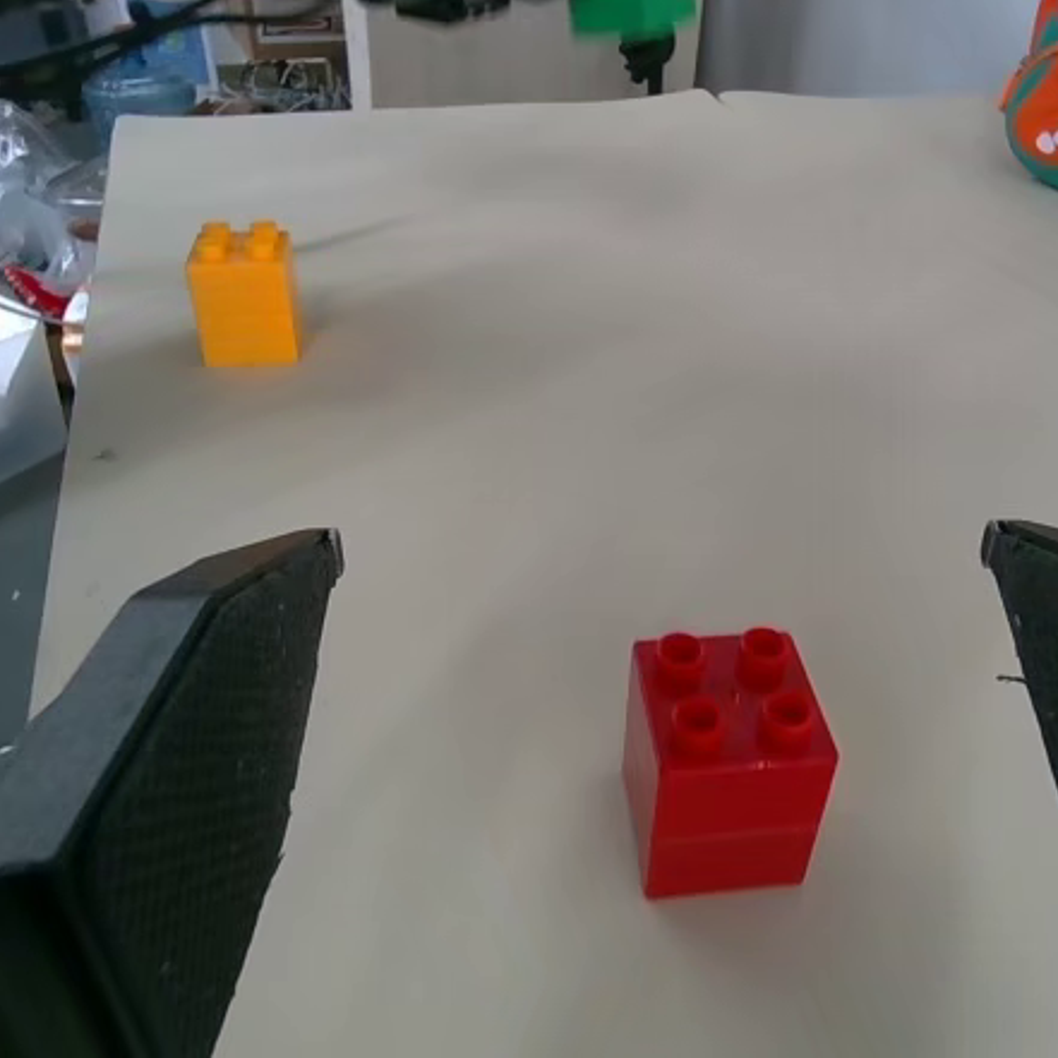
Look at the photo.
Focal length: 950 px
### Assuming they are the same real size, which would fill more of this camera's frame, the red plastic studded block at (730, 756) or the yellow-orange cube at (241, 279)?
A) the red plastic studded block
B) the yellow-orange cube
A)

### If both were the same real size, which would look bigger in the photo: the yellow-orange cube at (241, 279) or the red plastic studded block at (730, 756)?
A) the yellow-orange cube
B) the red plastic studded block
B)

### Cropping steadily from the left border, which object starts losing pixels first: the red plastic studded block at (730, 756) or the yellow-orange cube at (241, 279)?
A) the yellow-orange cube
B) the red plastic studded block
A)

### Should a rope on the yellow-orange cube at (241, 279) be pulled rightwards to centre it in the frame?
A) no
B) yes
B)

